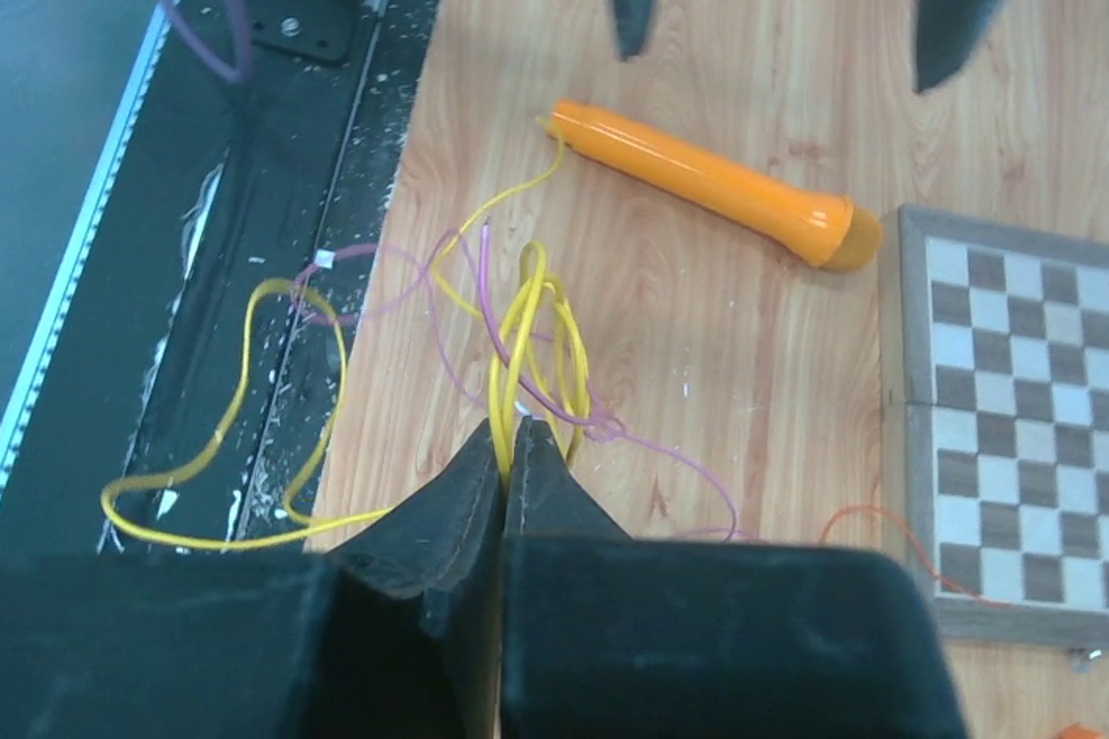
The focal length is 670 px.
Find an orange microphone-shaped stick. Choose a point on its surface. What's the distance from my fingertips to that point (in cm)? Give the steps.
Where the fingertips would meet: pixel (505, 441), depth ≈ 14.9 cm
Orange microphone-shaped stick: pixel (817, 222), depth ≈ 43.5 cm
Forward = object depth - fingertip depth = 43.5 - 14.9 = 28.6 cm
Right of the fingertips ≈ 19.2 cm
Down from the fingertips ≈ -10.7 cm
Total distance = √(forward² + right² + down²) = √(28.6² + 19.2² + (-10.7)²) = 36.1 cm
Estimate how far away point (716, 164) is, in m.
0.440
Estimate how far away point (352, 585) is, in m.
0.040
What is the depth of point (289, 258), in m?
0.405
